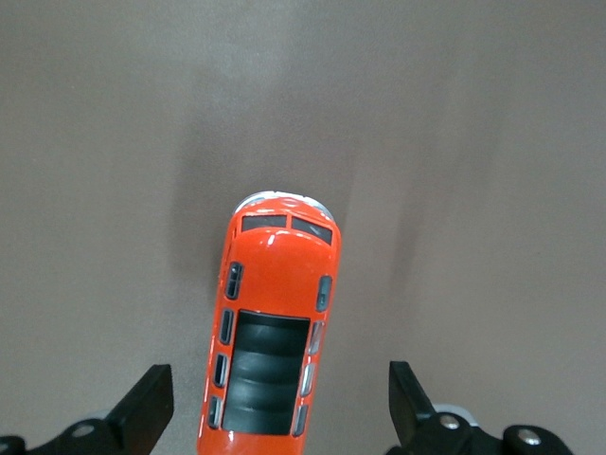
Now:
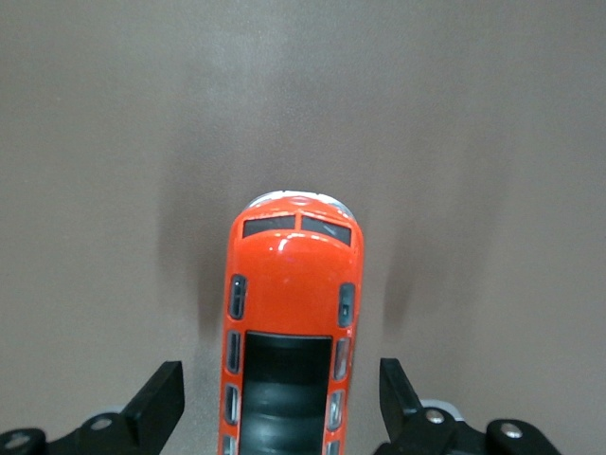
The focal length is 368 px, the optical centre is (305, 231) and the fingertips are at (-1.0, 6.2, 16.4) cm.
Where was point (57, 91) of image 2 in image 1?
[72, 80]
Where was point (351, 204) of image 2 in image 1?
[331, 207]
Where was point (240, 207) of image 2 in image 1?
[236, 201]
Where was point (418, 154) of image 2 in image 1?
[392, 170]
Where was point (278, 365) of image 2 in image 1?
[263, 339]
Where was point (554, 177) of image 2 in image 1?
[503, 199]
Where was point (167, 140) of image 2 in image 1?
[172, 135]
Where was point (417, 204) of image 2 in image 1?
[387, 211]
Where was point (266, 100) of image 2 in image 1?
[265, 109]
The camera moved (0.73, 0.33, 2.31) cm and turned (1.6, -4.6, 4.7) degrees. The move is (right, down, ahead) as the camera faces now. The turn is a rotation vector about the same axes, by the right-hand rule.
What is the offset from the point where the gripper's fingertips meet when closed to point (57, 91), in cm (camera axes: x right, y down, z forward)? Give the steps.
In image 1: (72, 80)
Lens distortion: small
With the camera's turn undone = (72, 80) rotated by (-1.6, 4.6, -4.7) degrees = (103, 116)
Shift in x = 103 - 57 = 46 px
Pixels from centre = 103 - 305 = -202 px
Depth = (focal length × move right - pixels from centre × move ahead) / shift = (368 × 0.73 - (-202) × 2.31) / 46 = (268.64 - (-466.62)) / 46 = 735.26 / 46 = 16.0 cm
Right of the camera ≈ -10.9 cm
Down from the camera ≈ -6.2 cm
Offset = (right, down, depth) - fingertips = (-10.9, -6.2, 16.0) - (-1.0, 6.2, 16.4) = (-9.9, -12.4, -0.4) cm
If I closed now, would that point be between the fingertips? no
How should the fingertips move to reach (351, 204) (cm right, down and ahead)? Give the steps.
In image 1: (331, 207)
Lens distortion: small
With the camera's turn undone = (331, 207) rotated by (-1.6, 4.6, -4.7) degrees = (359, 214)
Shift in y = 214 - 204 = 10 px
Pixels from centre = 214 - 231 = -17 px
Depth = (focal length × move down - pixels from centre × move ahead) / shift = (368 × 0.33 - (-17) × 2.31) / 10 = (121.44 - (-39.27)) / 10 = 160.71 / 10 = 16.1 cm
Right of the camera = (x - centre x) × depth / focal length = (351 - 305) × 16.1 / 368 = 2.0 cm
Down from the camera = (y - centre y) × depth / focal length = (204 - 231) × 16.1 / 368 = -1.2 cm
Offset = (right, down, depth) - fingertips = (2.0, -1.2, 16.1) - (-1.0, 6.2, 16.4) = (3.0, -7.4, -0.3) cm
If I closed now, would that point be between the fingertips? no
